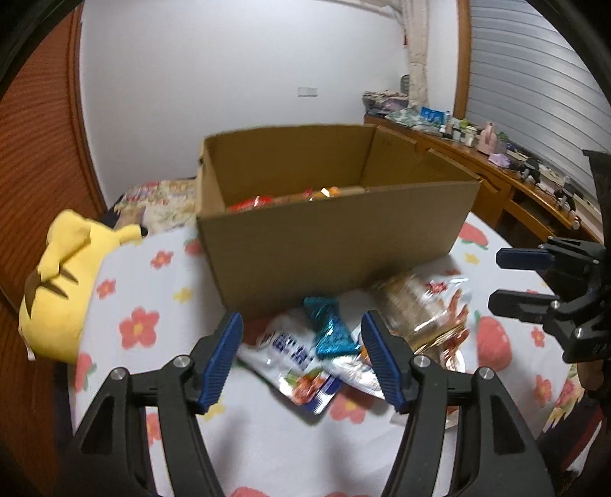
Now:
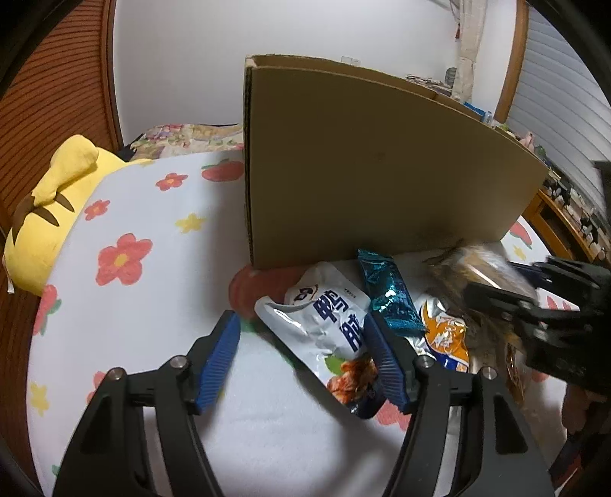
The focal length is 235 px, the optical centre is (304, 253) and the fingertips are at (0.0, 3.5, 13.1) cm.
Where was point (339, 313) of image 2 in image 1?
[290, 347]
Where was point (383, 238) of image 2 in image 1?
[330, 284]
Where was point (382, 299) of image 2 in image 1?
[323, 332]
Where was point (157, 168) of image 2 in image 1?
[147, 246]
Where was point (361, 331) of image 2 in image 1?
[308, 356]
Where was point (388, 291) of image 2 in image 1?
[327, 326]
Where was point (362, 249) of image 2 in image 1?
[309, 297]
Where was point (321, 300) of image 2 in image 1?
[278, 340]
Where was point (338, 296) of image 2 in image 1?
[290, 335]
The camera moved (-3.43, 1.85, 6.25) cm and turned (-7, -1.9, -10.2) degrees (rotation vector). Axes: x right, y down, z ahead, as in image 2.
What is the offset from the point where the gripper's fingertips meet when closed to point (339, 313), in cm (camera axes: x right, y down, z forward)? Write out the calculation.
Match in image 1: (290, 347)
Lens distortion: small
Without the rotation = (290, 347) rotated by (7, 1.9, 10.2) degrees = (285, 312)
Parallax in x = 285 - 339 = -54 px
Pixels from centre = 285 - 304 = -19 px
Depth = (focal length × move right - pixels from centre × move ahead) / parallax = (235 × (-3.43) - (-19) × 6.25) / (-54) = (-806.05 - (-118.75)) / (-54) = -687.3 / (-54) = 12.7 cm
Right of the camera = (x - centre x) × depth / focal length = (339 - 304) × 12.7 / 235 = 1.9 cm
Down from the camera = (y - centre y) × depth / focal length = (313 - 253) × 12.7 / 235 = 3.2 cm
From the fingertips = (right, down, depth) - fingertips = (1.9, 3.2, 12.7) - (0.0, 3.5, 13.1) = (1.9, -0.3, -0.4) cm
Between the fingers? yes
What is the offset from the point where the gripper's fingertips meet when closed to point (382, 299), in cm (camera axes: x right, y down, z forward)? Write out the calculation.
Match in image 1: (323, 332)
Lens distortion: small
Without the rotation = (323, 332) rotated by (7, 1.9, 10.2) degrees = (319, 304)
Parallax in x = 319 - 382 = -63 px
Pixels from centre = 319 - 304 = 15 px
Depth = (focal length × move right - pixels from centre × move ahead) / parallax = (235 × (-3.43) - 15 × 6.25) / (-63) = (-806.05 - 93.75) / (-63) = -899.8 / (-63) = 14.3 cm
Right of the camera ≈ 5.0 cm
Down from the camera ≈ 2.9 cm
From the fingertips = (right, down, depth) - fingertips = (5.0, 2.9, 14.3) - (0.0, 3.5, 13.1) = (5.0, -0.6, 1.2) cm
Between the fingers? no
